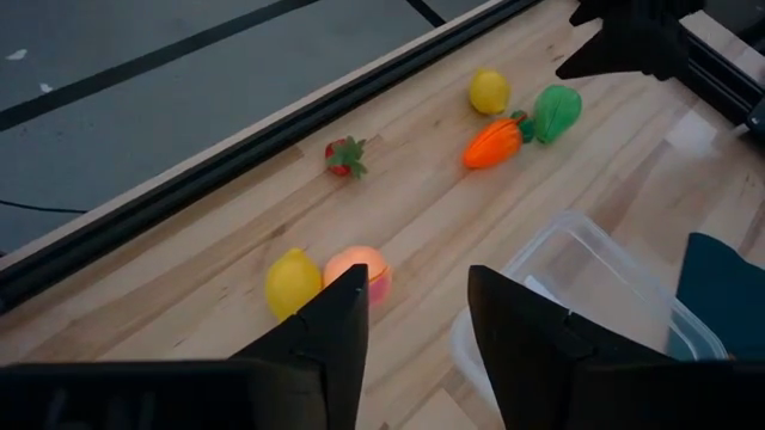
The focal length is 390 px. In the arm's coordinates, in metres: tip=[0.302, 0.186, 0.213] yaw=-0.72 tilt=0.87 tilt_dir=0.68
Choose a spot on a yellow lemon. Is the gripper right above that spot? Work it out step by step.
Yellow lemon: at (294, 282)
Spot straight below the gripper: (343, 378)
Gap right in the picture ≈ -0.044 m
Gap up in the picture ≈ 0.060 m
Picture right, in the arm's axes = (cos(yaw), sin(yaw)) = (cos(-0.72), sin(-0.72)) = (0.752, -0.659)
Picture up, in the arm's axes = (-sin(yaw), cos(yaw)) = (0.659, 0.752)
Move = gap right × picture right + gap up × picture up = -0.044 × (0.752, -0.659) + 0.060 × (0.659, 0.752) = (0.006, 0.074) m
Target = tip + move = (0.302, 0.186) + (0.006, 0.074) = (0.308, 0.260) m
Length of the move = √(0.006² + 0.074²) = 0.074 m
Lined up (within 0.02 m)? 0.074 ≥ 0.02, so no
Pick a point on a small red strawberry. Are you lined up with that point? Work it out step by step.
Small red strawberry: at (346, 155)
Spot straight below the gripper: (343, 378)
Gap right in the picture ≈ -0.011 m
Gap up in the picture ≈ 0.184 m
Picture right, in the arm's axes = (cos(yaw), sin(yaw)) = (cos(-0.72), sin(-0.72)) = (0.752, -0.659)
Picture up, in the arm's axes = (-sin(yaw), cos(yaw)) = (0.659, 0.752)
Move = gap right × picture right + gap up × picture up = -0.011 × (0.752, -0.659) + 0.184 × (0.659, 0.752) = (0.113, 0.146) m
Target = tip + move = (0.302, 0.186) + (0.113, 0.146) = (0.415, 0.332) m
Length of the move = √(0.113² + 0.146²) = 0.185 m
Lined up (within 0.02 m)? 0.185 ≥ 0.02, so no
